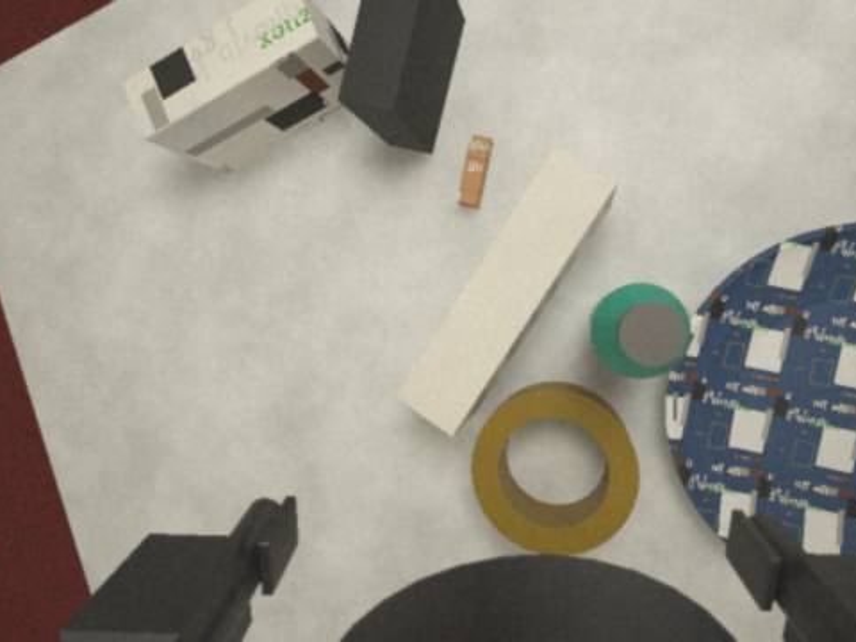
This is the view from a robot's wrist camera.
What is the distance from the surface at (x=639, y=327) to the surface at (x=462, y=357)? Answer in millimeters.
around 130 millimetres
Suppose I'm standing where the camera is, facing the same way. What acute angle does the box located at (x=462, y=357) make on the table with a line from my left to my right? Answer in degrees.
around 57 deg
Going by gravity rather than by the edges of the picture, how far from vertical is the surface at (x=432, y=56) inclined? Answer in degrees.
around 0 deg
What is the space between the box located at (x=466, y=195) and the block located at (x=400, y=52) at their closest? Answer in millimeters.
around 31 millimetres
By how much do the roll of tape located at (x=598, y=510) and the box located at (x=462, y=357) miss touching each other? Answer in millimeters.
around 12 millimetres
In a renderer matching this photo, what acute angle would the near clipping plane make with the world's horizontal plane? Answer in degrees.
around 16 deg
